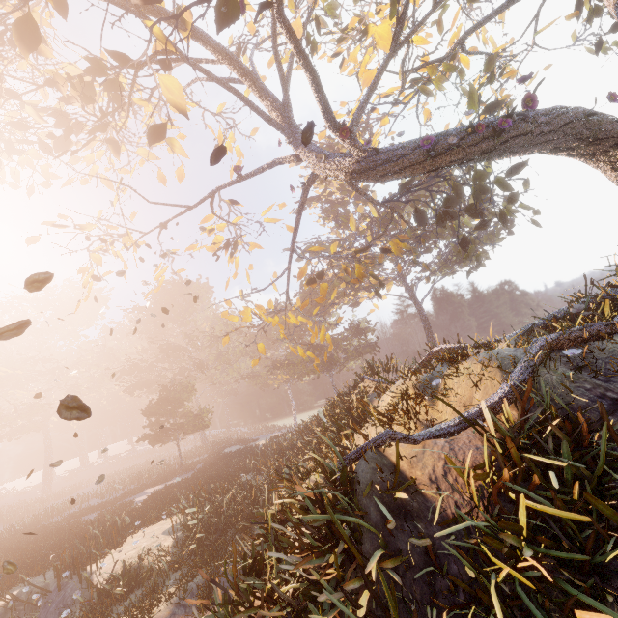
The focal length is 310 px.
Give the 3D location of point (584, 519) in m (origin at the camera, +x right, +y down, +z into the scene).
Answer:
(2.70, 2.06, 3.03)

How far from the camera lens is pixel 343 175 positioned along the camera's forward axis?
363 inches

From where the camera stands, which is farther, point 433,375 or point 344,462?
point 433,375

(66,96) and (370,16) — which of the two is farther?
(370,16)

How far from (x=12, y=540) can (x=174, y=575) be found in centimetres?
2307

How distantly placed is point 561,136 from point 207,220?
44.8 feet

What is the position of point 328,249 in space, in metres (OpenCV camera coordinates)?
(1.97, -5.91, 30.75)

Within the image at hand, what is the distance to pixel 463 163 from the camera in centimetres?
787

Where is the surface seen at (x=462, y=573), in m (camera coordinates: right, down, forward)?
(1.76, 3.04, 3.55)

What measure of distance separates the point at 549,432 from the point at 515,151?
22.6 ft

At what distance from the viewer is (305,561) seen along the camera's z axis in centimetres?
409

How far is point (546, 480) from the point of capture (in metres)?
4.10

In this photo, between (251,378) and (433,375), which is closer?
(433,375)

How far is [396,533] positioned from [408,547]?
0.20 meters

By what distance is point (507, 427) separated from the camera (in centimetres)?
489

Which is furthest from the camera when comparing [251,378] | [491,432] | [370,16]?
[251,378]

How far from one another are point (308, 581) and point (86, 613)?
35.2ft

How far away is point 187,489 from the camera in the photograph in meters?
21.3

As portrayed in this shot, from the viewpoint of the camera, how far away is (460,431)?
17.1 ft

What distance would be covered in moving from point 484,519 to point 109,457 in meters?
97.0

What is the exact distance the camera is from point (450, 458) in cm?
450

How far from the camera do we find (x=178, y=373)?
41.6m

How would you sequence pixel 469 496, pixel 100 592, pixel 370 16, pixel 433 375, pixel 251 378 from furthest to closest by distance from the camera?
pixel 251 378
pixel 370 16
pixel 100 592
pixel 433 375
pixel 469 496
